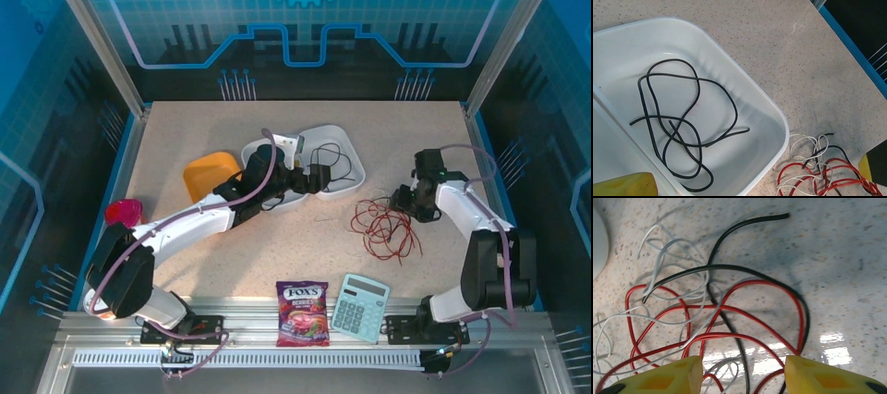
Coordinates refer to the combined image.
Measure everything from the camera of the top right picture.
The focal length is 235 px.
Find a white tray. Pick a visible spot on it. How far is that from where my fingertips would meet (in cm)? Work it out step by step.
Where the fingertips would meet: at (771, 187), depth ≈ 9.3 cm
White tray: at (782, 138), depth ≈ 30.0 cm
Forward = object depth - fingertip depth = 30.0 - 9.3 = 20.7 cm
Right of the fingertips ≈ 1.6 cm
Down from the fingertips ≈ 1.4 cm
Total distance = √(forward² + right² + down²) = √(20.7² + 1.6² + 1.4²) = 20.8 cm
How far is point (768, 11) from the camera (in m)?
0.56
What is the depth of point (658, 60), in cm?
34.5
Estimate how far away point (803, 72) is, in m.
0.49
